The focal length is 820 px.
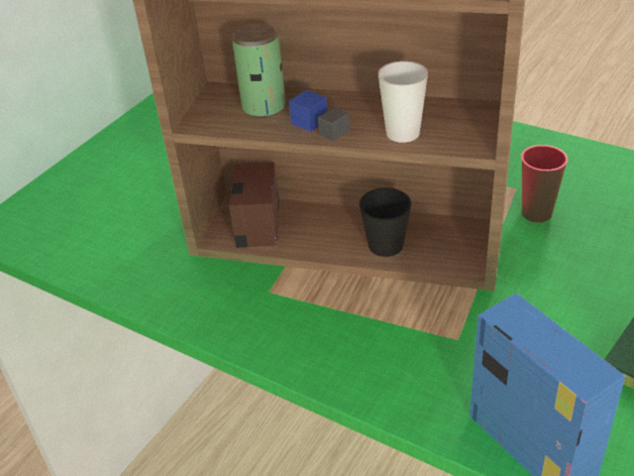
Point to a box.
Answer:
(542, 391)

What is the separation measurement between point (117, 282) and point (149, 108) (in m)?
0.533

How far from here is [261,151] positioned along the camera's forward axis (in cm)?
137.8

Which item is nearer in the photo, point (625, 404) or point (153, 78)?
point (625, 404)

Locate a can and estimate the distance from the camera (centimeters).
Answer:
[259, 69], 116.4 centimeters

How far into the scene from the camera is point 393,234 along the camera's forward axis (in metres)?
1.264

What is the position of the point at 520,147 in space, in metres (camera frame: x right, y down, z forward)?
(0.379, -0.169, 1.533)

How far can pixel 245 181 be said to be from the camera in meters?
1.332

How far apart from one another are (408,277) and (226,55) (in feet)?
1.456

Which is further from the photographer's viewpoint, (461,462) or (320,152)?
(320,152)

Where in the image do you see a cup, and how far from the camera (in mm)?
[402, 98], 1091 mm

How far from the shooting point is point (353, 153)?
1147mm

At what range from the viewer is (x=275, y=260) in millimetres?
1320

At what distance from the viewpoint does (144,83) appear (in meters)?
1.748

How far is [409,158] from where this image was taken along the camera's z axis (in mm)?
1130

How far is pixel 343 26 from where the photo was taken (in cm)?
119.3

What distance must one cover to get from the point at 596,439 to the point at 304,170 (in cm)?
66.1

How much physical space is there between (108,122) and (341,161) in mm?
588

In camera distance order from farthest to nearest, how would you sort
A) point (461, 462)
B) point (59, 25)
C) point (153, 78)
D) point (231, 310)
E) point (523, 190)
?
1. point (59, 25)
2. point (523, 190)
3. point (231, 310)
4. point (153, 78)
5. point (461, 462)

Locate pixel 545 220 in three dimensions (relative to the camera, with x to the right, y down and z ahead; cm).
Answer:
(37.8, -2.9, 136.3)
